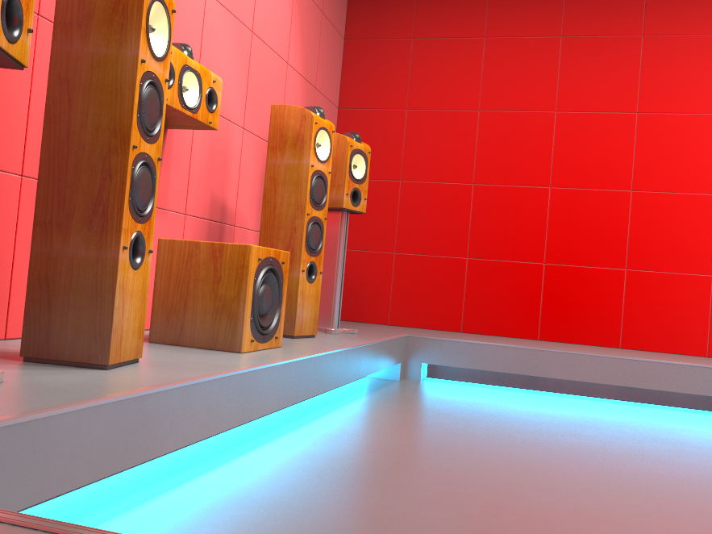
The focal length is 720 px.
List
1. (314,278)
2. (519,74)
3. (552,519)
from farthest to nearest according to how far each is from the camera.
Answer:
(519,74) → (314,278) → (552,519)

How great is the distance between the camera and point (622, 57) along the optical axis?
4.58 metres

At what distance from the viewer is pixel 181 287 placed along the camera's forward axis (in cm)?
242

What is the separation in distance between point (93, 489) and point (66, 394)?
351 millimetres

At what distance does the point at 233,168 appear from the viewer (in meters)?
3.56

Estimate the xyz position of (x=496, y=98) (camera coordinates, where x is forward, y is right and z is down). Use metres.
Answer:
(4.79, 0.94, -1.13)

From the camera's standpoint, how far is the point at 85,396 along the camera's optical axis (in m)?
1.37

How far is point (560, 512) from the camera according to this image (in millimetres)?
1738

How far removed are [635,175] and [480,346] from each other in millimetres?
1595

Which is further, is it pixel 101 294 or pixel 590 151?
pixel 590 151

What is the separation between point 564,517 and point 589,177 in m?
3.29

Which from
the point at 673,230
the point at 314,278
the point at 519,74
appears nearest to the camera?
the point at 314,278

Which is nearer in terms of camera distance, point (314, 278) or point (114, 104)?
point (114, 104)

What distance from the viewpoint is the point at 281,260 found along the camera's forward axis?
103 inches

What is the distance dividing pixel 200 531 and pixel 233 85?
2.53 m

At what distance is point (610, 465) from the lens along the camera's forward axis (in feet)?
7.53

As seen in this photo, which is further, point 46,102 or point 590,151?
point 590,151

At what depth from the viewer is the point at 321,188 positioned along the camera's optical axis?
3227mm

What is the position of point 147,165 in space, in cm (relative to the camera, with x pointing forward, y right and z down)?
(186, -54, -26)

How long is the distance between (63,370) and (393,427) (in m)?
1.31

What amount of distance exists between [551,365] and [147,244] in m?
2.59

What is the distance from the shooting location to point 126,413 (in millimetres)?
1420

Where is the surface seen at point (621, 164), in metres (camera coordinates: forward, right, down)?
(4.55, 1.69, -0.66)
